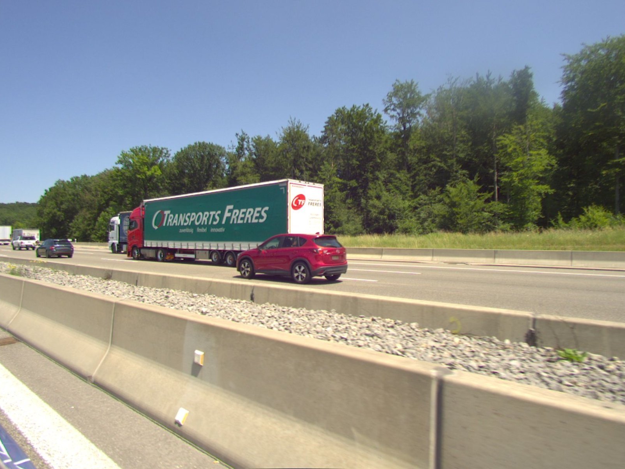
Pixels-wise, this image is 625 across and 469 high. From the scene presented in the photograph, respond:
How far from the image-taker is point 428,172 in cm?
6685

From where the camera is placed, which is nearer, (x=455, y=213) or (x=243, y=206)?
(x=243, y=206)

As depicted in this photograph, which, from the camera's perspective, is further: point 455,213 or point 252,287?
point 455,213

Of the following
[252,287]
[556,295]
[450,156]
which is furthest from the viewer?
[450,156]

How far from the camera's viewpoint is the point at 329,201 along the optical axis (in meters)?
16.7

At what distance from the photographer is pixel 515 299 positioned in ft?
31.5

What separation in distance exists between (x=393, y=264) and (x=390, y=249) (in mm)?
426

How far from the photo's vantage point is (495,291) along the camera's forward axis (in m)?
10.8

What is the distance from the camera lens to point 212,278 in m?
14.7

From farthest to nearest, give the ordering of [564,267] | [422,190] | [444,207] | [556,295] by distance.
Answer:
[422,190], [444,207], [564,267], [556,295]

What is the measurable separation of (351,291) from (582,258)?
14496 millimetres

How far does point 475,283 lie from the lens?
42.5 ft

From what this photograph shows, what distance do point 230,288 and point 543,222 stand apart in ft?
204

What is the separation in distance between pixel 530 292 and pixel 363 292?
4.50 m

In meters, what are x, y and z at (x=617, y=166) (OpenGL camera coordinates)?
(38.58, 8.41, -50.66)

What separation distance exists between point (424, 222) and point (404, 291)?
4636 centimetres

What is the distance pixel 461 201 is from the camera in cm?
4751

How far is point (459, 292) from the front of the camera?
10674 mm

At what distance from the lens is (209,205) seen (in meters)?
21.2

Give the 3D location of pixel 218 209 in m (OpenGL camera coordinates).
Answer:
(-5.00, 1.28, -20.61)

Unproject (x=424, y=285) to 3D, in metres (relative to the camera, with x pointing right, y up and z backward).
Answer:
(3.50, -1.58, -12.41)

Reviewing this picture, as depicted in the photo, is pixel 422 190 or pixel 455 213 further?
pixel 422 190

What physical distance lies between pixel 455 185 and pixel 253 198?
45.3 meters
